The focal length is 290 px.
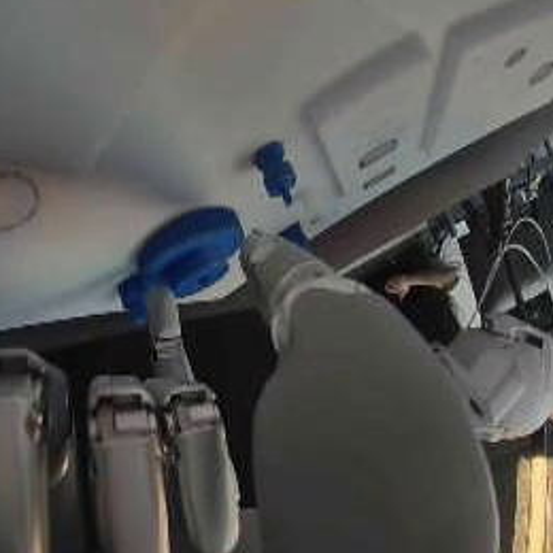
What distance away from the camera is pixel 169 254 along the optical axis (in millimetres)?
131

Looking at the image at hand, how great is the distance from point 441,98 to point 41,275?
0.201m

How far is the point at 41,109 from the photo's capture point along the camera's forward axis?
50 millimetres

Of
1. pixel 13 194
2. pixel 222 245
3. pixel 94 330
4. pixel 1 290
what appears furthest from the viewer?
pixel 94 330

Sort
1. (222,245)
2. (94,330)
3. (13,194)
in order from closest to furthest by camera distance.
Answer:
1. (13,194)
2. (222,245)
3. (94,330)

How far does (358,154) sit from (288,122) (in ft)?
0.169

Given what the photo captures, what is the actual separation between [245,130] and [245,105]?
0.040ft

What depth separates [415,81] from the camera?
11.0 cm

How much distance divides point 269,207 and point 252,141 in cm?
6.5

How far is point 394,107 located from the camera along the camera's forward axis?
0.395ft

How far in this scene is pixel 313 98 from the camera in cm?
10.5

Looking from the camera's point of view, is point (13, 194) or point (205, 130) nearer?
point (13, 194)

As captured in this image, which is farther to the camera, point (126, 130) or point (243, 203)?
point (243, 203)

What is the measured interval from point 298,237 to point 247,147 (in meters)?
0.112

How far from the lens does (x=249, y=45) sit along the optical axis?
72mm

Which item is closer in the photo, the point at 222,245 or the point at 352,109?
the point at 352,109

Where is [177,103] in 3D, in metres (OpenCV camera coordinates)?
(-0.027, -0.041, 0.077)

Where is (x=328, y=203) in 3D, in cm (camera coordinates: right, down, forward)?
(4.0, -4.5, 21.8)

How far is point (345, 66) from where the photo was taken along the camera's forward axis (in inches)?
3.76

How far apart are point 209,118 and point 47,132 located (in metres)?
0.049

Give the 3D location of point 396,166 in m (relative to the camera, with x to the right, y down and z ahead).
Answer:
(0.083, -0.063, 0.191)

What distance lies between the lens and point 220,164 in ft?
0.377

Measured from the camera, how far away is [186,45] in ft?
0.202
